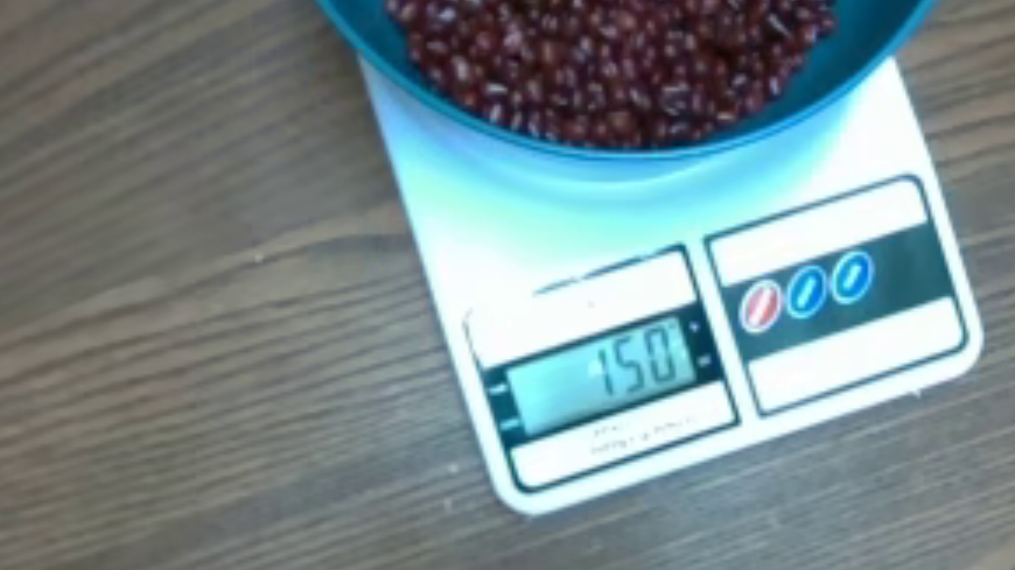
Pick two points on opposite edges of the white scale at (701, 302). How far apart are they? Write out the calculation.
Real span ≈ 15.3 cm
Opposite edges: (435, 294), (927, 144)
Apparent span = √((927 - 435)² + (294 - 144)²) = 514 px
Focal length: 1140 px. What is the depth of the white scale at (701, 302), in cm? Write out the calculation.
Distance from the camera = focal length · real span / apparent span = 1140 · 15.3 / 514 = 33.9 cm
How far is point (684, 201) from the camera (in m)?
0.336
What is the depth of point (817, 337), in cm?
33.9
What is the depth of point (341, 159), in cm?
35.4
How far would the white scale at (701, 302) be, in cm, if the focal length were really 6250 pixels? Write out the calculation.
Distance from the camera = focal length · real span / apparent span = 6250 · 15.3 / 514 = 186.0 cm
